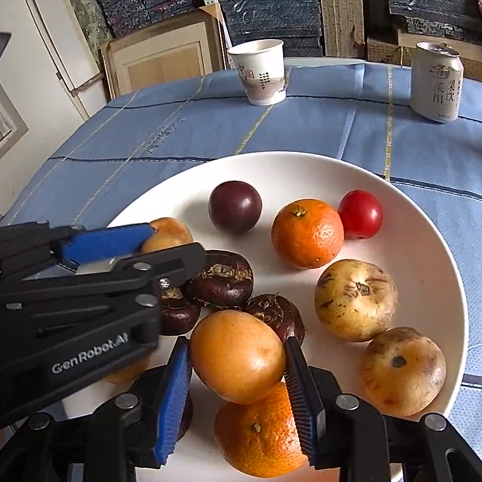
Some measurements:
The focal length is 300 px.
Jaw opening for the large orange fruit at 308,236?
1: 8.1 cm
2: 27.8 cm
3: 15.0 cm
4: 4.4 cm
4

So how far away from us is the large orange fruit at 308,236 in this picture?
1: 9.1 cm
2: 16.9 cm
2

